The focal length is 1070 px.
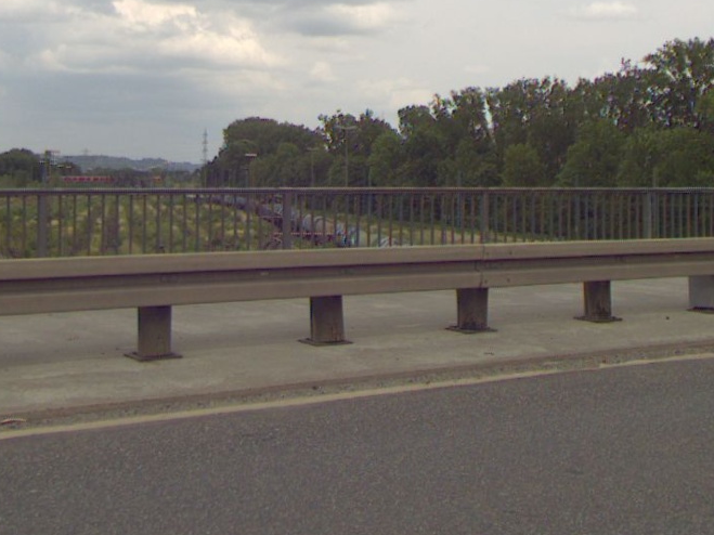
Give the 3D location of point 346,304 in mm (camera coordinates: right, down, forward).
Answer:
(-106, 286, 8828)

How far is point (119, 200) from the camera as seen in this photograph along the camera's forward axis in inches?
374

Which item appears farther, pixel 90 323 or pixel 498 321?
pixel 498 321

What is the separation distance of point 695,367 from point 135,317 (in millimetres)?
3849

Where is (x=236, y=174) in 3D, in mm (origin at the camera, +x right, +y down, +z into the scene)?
(-1156, -852, 10098)

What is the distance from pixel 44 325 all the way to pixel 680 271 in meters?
5.55

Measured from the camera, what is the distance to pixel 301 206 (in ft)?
34.8

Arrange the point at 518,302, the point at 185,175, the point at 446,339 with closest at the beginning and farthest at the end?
1. the point at 446,339
2. the point at 518,302
3. the point at 185,175

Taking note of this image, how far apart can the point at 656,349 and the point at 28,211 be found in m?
5.09

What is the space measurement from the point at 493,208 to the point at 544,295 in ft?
7.75

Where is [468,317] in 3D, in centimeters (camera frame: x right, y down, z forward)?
(80, 35, 813)

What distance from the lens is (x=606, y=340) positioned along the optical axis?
7876mm

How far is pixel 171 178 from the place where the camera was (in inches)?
380

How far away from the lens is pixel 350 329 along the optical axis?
750 cm

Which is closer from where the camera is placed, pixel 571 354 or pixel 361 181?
pixel 571 354

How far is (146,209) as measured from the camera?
9.54 meters

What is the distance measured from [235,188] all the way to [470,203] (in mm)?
2885

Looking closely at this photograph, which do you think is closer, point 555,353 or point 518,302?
point 555,353

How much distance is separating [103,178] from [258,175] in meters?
1.61

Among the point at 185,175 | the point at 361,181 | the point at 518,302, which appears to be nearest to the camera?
the point at 518,302

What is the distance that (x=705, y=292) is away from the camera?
969 cm

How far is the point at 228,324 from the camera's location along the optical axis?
769cm

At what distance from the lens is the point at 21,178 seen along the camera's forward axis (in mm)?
8834
